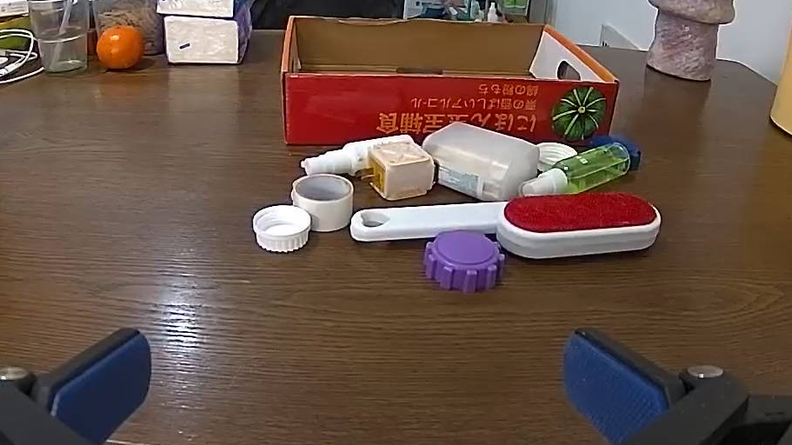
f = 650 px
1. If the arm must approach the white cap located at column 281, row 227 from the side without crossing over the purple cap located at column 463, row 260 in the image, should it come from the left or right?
Left
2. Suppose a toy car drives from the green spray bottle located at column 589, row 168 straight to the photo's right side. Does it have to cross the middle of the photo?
No
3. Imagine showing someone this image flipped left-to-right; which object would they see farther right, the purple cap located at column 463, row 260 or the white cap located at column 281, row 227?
The white cap
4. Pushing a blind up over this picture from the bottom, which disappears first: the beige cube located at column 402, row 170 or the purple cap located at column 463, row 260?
The purple cap
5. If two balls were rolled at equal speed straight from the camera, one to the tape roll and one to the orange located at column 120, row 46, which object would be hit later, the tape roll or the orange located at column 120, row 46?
The orange
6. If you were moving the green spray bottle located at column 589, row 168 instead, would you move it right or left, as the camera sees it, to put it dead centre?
Left
